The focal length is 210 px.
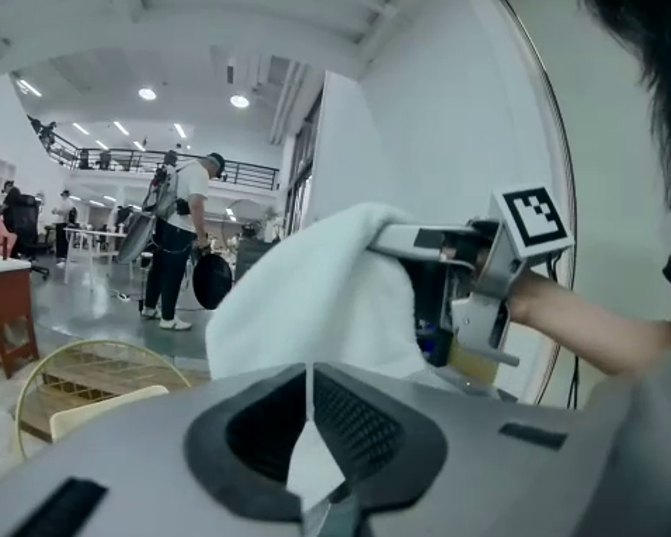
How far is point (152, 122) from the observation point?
424.0cm

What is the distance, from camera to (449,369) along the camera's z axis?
619 mm

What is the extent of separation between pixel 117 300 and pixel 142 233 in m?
1.26

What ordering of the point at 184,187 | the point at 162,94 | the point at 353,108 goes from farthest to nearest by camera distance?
the point at 162,94 > the point at 353,108 > the point at 184,187

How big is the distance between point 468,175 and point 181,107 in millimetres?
7595

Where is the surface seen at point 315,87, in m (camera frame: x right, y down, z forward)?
(-0.342, -3.966, 3.734)

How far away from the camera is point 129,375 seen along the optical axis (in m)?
0.88

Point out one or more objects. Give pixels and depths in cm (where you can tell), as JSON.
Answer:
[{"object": "lifted towel", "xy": [306, 290]}, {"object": "person", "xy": [173, 240], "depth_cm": 141.1}]

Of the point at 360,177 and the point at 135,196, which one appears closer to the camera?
the point at 360,177

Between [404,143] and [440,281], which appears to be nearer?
[440,281]

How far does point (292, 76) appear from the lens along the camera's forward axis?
354.7 cm

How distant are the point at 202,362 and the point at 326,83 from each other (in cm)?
368.4

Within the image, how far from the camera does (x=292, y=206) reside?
498.5 centimetres

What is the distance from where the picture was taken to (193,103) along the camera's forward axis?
14.203 ft

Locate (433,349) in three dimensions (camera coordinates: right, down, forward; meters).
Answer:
(0.307, 0.253, 0.620)

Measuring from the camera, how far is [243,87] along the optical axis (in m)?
4.23

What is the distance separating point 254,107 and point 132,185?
15.099 feet

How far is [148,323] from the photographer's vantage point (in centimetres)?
147.7
